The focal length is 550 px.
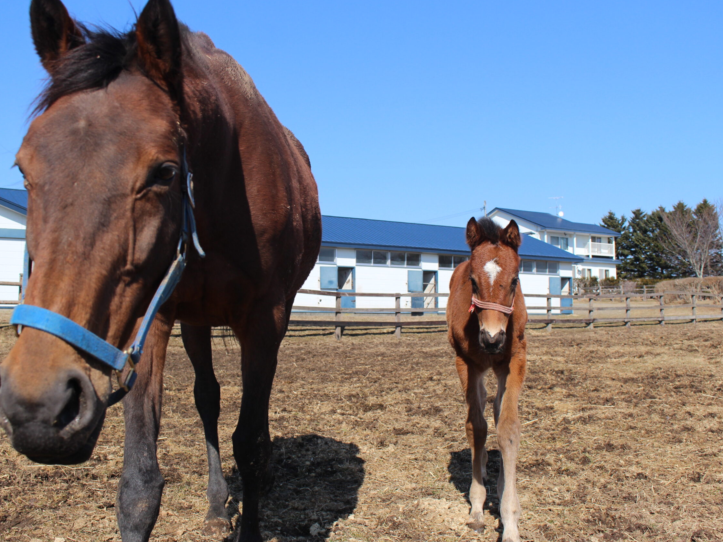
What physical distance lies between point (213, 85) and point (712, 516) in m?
3.57

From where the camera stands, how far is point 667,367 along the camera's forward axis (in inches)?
352

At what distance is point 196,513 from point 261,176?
2.10 meters

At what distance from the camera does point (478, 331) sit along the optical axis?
397cm

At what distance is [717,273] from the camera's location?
4925cm

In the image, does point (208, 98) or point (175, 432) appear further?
point (175, 432)

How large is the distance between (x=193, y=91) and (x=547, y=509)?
10.3 feet

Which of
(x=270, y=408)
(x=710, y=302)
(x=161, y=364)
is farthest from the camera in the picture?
(x=710, y=302)

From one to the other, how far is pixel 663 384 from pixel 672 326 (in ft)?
46.3

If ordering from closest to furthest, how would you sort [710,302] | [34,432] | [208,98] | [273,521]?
[34,432], [208,98], [273,521], [710,302]

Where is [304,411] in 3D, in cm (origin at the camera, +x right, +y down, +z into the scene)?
(-60, 149, 577)

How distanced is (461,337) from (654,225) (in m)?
59.8

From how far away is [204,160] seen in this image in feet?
6.74

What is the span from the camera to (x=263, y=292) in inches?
99.2

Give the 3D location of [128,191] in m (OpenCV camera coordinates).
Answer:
(-0.63, -0.22, 1.48)

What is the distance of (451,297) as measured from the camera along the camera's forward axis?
5.06m

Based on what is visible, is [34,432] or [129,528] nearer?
[34,432]

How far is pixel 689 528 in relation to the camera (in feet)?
10.1

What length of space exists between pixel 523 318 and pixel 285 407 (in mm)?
2986

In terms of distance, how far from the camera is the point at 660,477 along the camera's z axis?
3906 mm

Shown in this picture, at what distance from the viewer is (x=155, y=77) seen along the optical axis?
168 centimetres

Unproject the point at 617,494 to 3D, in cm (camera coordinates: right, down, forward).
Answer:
(168, 147, 364)

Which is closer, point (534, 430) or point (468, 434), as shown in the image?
point (468, 434)
